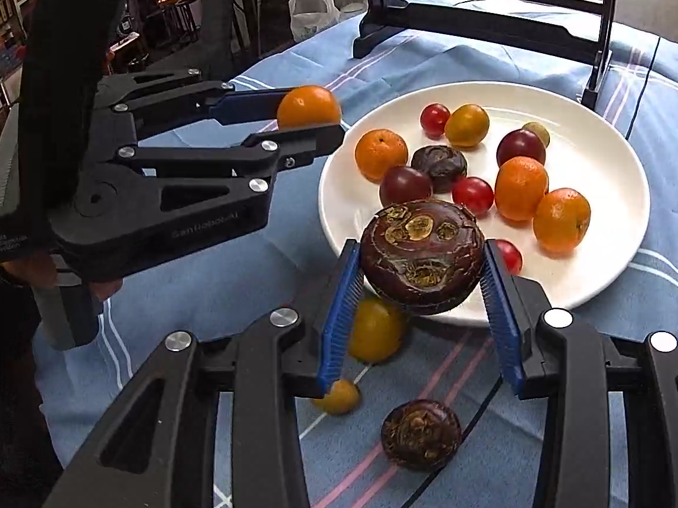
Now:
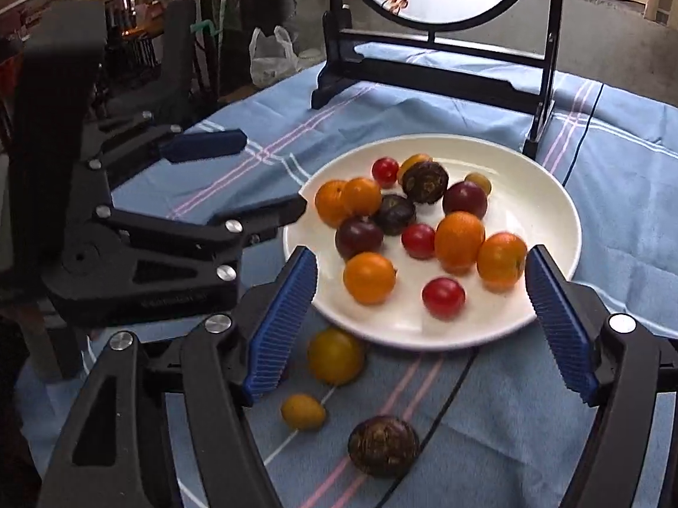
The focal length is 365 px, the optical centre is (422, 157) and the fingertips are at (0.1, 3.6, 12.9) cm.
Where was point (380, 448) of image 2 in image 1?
[417, 440]
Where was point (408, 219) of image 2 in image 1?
[458, 175]
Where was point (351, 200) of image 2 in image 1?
[395, 150]
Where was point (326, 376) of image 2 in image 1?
[360, 352]
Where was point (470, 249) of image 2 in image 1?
[528, 204]
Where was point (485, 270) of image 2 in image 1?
[542, 231]
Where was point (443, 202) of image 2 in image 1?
[496, 155]
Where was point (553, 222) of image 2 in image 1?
[617, 179]
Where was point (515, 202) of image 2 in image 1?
[576, 156]
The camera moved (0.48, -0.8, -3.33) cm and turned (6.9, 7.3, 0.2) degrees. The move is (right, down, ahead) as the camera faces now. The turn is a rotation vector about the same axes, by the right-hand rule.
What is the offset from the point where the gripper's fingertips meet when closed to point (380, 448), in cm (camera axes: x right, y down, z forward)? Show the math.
In image 1: (417, 440)
Lens distortion: too large to triangulate
Depth by eye ≈ 15.5 cm
Right of the camera ≈ -2.4 cm
Down from the camera ≈ 16.4 cm
Offset = (right, down, depth) − fingertips = (-2.4, 16.4, 15.5) − (0.1, 3.6, 12.9) = (-2.5, 12.8, 2.6) cm
Would closing now pinch that exact spot? no
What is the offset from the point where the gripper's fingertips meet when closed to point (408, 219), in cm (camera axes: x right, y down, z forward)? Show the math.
In image 1: (458, 175)
Lens distortion: small
Without the rotation = (458, 175) rotated by (-6.9, -7.3, -0.2) degrees = (412, 219)
Shift in x = 412 − 408 = 4 px, too small to triangulate
Depth by eye ≈ 31.1 cm
Right of the camera = (x − centre x) × depth ÷ focal length = (408 − 422) × 31.1 ÷ 365 = -1.2 cm
Down from the camera = (y − centre y) × depth ÷ focal length = (219 − 157) × 31.1 ÷ 365 = 5.3 cm
Offset = (right, down, depth) − fingertips = (-1.2, 5.3, 31.1) − (0.1, 3.6, 12.9) = (-1.3, 1.7, 18.2) cm
Would closing now pinch that exact spot? no
